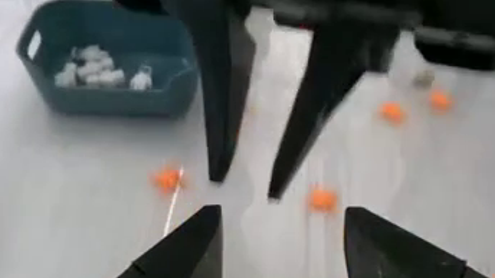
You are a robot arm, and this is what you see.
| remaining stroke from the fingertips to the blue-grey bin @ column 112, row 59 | 36.7 cm |
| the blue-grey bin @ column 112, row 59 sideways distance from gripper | left by 14.1 cm |
